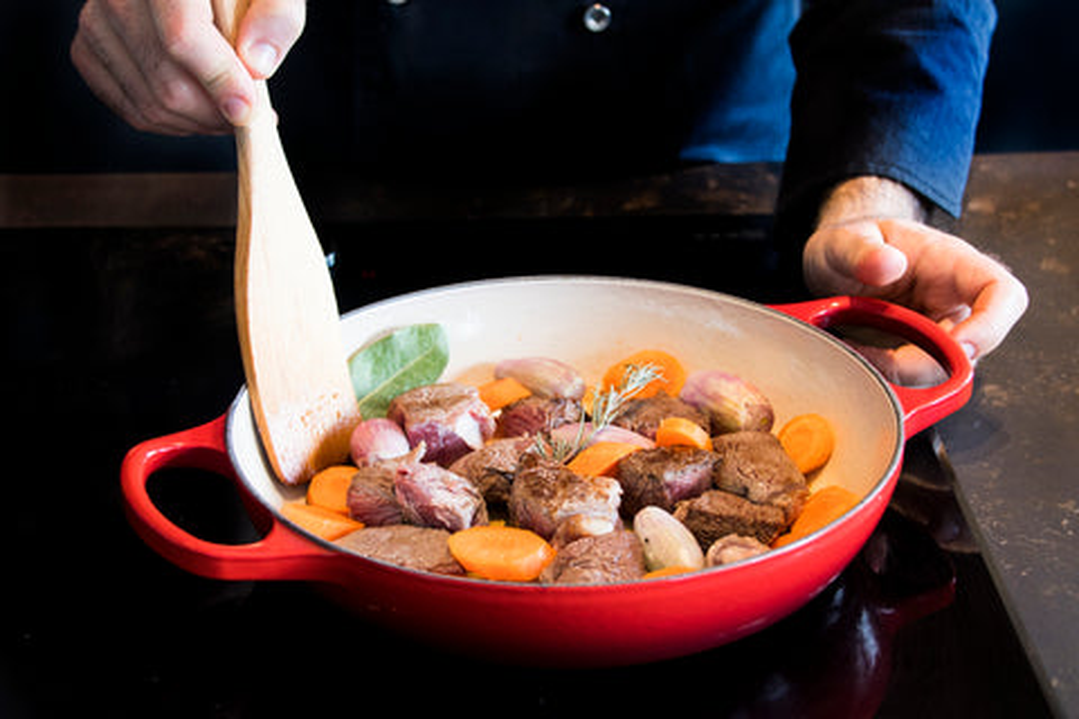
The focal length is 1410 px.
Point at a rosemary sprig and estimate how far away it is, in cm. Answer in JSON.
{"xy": [599, 414], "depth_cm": 67.7}
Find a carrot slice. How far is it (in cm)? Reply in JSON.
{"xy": [502, 553], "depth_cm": 56.6}
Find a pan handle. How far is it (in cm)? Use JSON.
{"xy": [201, 551], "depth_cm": 53.0}
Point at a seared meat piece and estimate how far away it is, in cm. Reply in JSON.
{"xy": [405, 547], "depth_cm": 57.3}
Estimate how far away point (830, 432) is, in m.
0.666
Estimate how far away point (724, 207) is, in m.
0.985
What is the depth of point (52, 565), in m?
0.637
